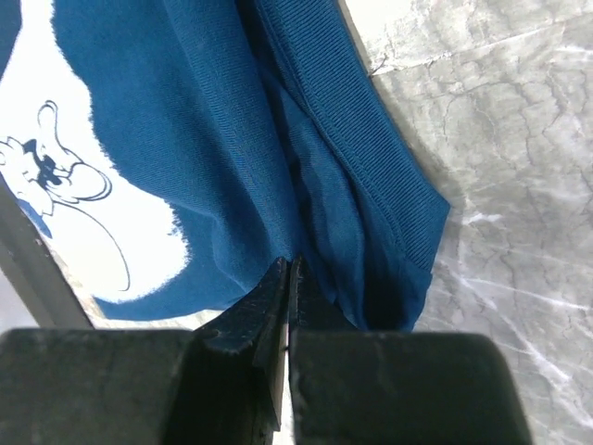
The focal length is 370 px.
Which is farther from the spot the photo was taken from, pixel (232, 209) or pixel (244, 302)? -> Pixel (232, 209) is further.
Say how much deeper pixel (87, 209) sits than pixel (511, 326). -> Approximately 1.6 inches.
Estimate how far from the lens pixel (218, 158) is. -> It's roughly 5.4 inches from the lens.
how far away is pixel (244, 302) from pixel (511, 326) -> It's about 3.9 inches.
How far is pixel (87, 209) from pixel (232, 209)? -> Approximately 3.2 inches.
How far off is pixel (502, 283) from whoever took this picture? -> Looks like 4.9 inches.
